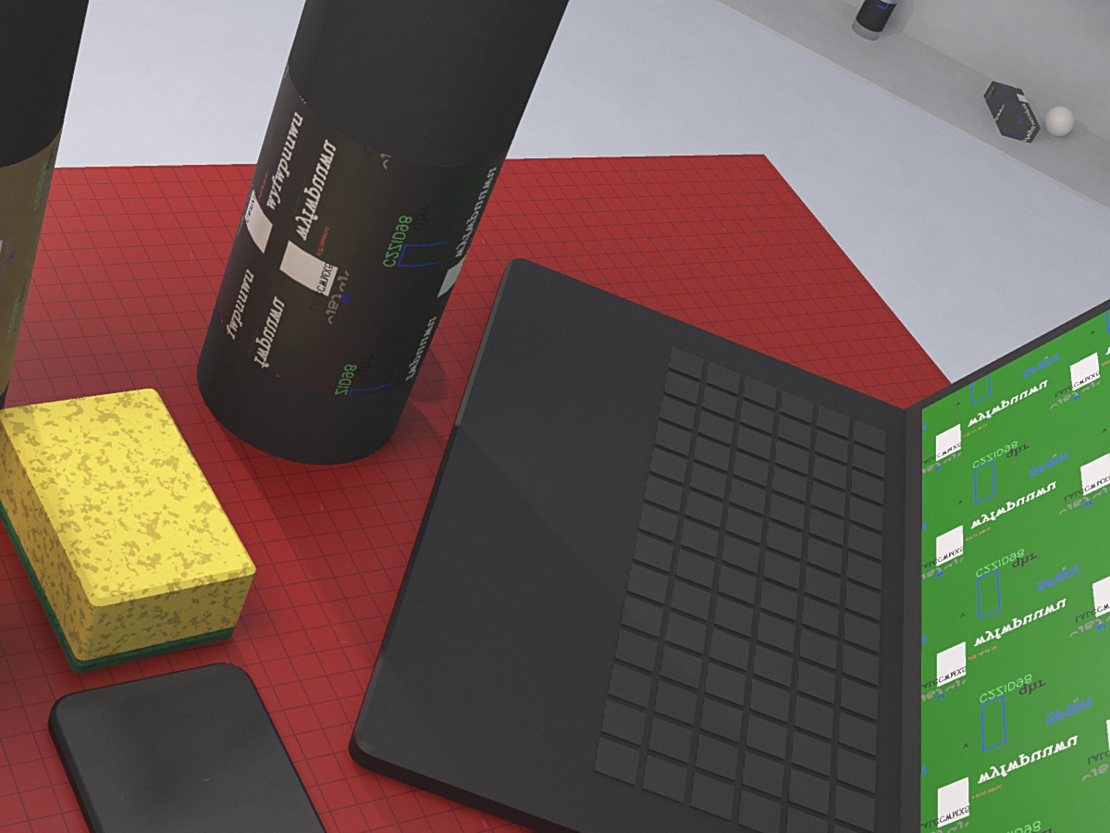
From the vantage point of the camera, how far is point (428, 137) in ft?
2.091

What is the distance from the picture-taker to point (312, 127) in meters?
0.648

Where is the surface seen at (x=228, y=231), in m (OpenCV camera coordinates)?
(-0.149, -0.084, 0.832)

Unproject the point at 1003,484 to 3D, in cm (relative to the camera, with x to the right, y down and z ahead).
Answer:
(19.6, 3.0, 79.8)

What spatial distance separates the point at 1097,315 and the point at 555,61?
5.218ft

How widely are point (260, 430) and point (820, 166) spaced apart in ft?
5.779

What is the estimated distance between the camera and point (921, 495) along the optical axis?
0.836 meters

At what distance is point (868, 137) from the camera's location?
8.204 ft

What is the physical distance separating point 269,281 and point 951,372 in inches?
61.68

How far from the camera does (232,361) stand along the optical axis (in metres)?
0.722

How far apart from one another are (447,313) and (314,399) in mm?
141

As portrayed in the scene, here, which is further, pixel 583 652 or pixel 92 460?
pixel 583 652

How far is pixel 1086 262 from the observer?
2459 millimetres

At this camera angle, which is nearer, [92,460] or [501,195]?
[92,460]

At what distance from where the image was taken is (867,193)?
2.386 metres

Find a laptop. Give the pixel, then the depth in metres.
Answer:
(753, 588), 0.761 metres

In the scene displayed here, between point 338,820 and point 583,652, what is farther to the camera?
point 583,652

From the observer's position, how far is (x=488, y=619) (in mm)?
697
